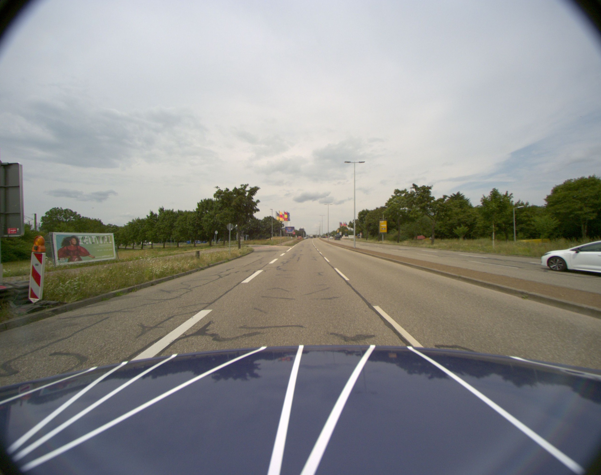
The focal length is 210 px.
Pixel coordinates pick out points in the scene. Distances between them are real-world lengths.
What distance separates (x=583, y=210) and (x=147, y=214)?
341 feet

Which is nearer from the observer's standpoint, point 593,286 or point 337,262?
point 593,286

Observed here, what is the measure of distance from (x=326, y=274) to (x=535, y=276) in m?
8.06

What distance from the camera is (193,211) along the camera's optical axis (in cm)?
6185

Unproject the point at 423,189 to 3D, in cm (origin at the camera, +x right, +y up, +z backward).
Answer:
(1745, 724, -3020)

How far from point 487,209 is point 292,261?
20681 mm

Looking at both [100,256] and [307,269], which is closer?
[307,269]

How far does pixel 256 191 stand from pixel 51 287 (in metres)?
20.5

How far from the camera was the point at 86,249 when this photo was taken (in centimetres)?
1234

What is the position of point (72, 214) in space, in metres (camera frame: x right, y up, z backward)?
(-74.94, 8.19, -68.97)

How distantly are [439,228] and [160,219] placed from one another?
87.1m

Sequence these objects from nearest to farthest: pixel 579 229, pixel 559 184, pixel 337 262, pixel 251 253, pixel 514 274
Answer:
pixel 514 274
pixel 337 262
pixel 251 253
pixel 559 184
pixel 579 229

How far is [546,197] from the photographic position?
32634 millimetres

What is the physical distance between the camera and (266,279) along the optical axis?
8.72 m

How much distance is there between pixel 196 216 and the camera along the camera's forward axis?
52201 millimetres

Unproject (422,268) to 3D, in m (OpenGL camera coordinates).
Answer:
(5.15, -1.21, -9.00)

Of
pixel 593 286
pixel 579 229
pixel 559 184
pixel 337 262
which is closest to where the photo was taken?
pixel 593 286

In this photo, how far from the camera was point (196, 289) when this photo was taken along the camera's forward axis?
7388mm

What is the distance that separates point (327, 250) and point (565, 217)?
123 feet

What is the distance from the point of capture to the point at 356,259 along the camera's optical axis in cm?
1461

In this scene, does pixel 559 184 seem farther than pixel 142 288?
Yes

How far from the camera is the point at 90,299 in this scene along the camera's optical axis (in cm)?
582

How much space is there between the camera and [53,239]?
10.8m
